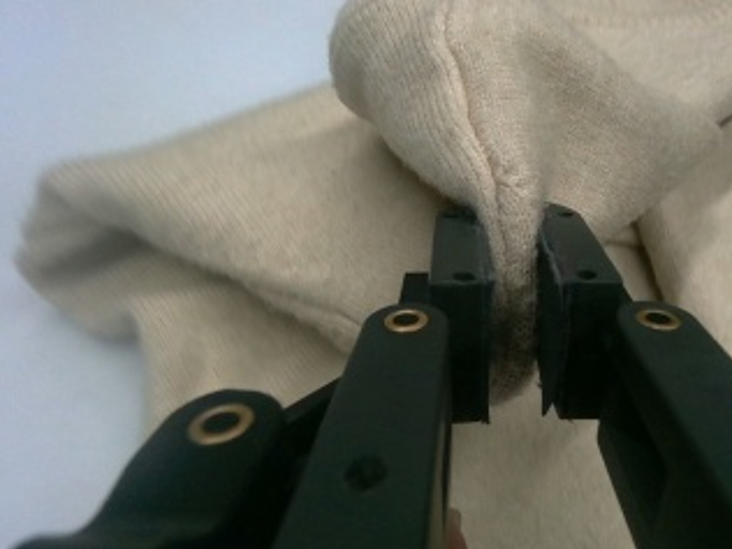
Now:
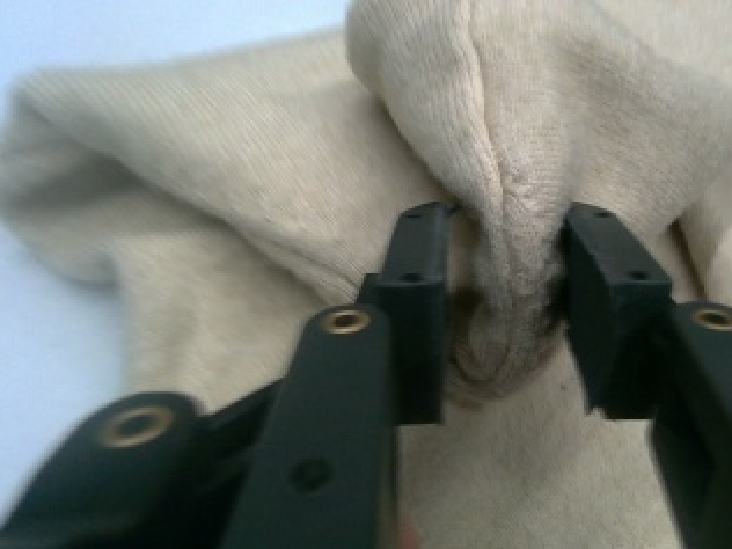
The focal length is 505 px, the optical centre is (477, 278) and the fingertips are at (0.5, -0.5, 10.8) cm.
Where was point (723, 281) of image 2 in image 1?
[684, 304]
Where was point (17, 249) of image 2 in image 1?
[49, 311]
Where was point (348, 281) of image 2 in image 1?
[345, 316]
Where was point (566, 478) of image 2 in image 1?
[537, 493]
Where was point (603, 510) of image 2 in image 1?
[570, 522]
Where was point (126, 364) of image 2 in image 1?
[144, 409]
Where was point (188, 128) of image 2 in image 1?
[188, 196]
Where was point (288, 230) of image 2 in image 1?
[284, 277]
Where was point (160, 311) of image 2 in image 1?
[173, 360]
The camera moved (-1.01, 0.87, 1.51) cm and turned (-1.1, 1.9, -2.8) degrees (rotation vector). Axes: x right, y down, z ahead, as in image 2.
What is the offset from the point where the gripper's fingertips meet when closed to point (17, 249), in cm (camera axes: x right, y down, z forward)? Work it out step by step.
Same point in image 1: (49, 311)
Lens distortion: small
With the camera's turn undone = (49, 311) rotated by (1.1, -1.9, 2.8) degrees = (19, 280)
Disparity in y = 280 - 249 = 31 px
Pixels from centre = 280 - 278 = 2 px
Depth = (focal length * move down - pixels from centre * move ahead) / disparity = (505 * 0.87 - 2 * 1.51) / 31 = (439.35 - 3.02) / 31 = 436.33 / 31 = 14.1 cm
Right of the camera: about -13.0 cm
Down from the camera: about -0.8 cm
From the fingertips = (right, down, depth) - fingertips = (-13.0, -0.8, 14.1) - (0.5, -0.5, 10.8) = (-13.5, -0.3, 3.3) cm
Between the fingers? no
